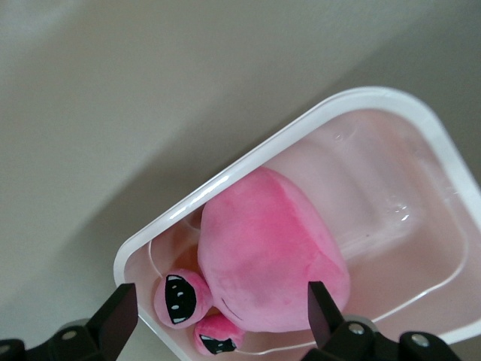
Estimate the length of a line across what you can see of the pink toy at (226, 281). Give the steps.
True span ≈ 19.5 cm
Edges: (160, 320), (324, 224)
Span in the image = √((324 - 160)² + (320 - 224)²) = 190 px
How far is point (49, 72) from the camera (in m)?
0.382
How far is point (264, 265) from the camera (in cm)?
25.9
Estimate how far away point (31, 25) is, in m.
0.364
